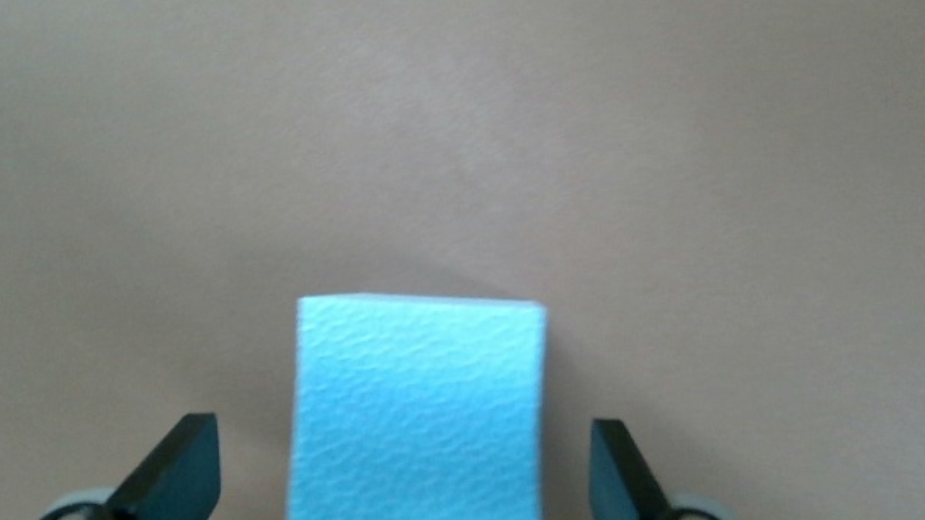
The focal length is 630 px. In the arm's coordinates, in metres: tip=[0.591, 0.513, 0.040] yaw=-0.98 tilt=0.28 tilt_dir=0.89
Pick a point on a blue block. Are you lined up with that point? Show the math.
Blue block: at (417, 432)
Going straight down, the gripper lands at: (410, 432)
Error right in the picture ≈ 0.004 m
Error up in the picture ≈ 0.004 m
Picture right, in the arm's axes = (cos(yaw), sin(yaw)) = (cos(-0.98), sin(-0.98)) = (0.557, -0.830)
Picture up, in the arm's axes = (-sin(yaw), cos(yaw)) = (0.830, 0.557)
Move = error right × picture right + error up × picture up = 0.004 × (0.557, -0.830) + 0.004 × (0.830, 0.557) = (0.006, -0.001) m
New position = tip + move = (0.591, 0.513) + (0.006, -0.001) = (0.597, 0.512) m
Distance to move = √(0.006² + (-0.001)²) = 0.006 m
Lined up (within 0.02 m)? 0.006 < 0.02, so yes
